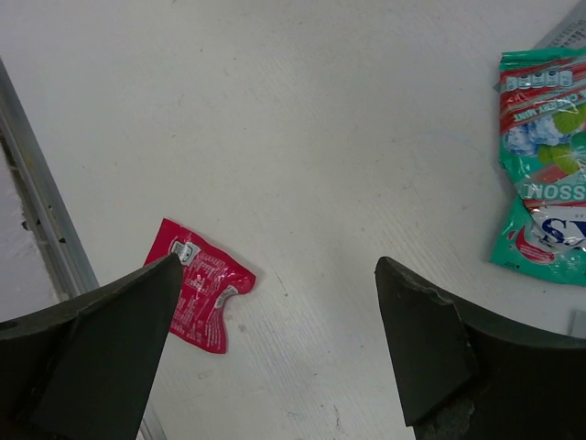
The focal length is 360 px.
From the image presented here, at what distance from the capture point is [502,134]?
0.265 meters

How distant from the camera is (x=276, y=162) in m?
0.316

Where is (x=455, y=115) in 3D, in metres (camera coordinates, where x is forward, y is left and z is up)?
(0.288, -0.131, 0.089)

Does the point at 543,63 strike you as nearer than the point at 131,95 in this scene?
Yes

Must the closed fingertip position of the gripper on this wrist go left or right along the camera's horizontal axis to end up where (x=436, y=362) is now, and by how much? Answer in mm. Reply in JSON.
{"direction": "right", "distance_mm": 42}

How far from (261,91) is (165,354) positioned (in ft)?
0.826

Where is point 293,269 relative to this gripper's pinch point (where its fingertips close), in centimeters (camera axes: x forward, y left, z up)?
(15.1, -0.6, -2.1)

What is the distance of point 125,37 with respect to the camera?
0.369 metres

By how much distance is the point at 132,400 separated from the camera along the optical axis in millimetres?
107

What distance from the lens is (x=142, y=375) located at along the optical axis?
114 millimetres

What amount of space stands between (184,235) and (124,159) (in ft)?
0.339

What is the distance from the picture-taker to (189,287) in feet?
1.015

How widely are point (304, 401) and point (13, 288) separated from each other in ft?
1.017

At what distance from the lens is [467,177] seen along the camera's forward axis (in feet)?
0.920

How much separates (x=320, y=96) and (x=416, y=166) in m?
0.103

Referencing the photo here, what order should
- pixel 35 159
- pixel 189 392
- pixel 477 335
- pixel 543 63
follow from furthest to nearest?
pixel 35 159
pixel 189 392
pixel 543 63
pixel 477 335

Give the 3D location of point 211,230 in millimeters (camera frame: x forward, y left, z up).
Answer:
(321, 74, -5)

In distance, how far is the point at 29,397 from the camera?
2.59 inches

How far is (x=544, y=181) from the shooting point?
0.819 feet

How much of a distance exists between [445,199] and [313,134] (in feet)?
0.399

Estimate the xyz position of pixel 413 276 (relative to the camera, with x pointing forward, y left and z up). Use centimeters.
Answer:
(11.9, -4.0, -1.7)

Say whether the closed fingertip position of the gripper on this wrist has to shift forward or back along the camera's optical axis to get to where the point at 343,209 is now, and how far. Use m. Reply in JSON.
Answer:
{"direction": "forward", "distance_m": 0.149}

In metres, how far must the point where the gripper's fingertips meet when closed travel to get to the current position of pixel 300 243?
0.153

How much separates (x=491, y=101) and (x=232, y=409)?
32.8 centimetres

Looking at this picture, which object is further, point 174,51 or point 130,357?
point 174,51

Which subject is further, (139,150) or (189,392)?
(139,150)

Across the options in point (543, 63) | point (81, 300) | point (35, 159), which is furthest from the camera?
point (35, 159)
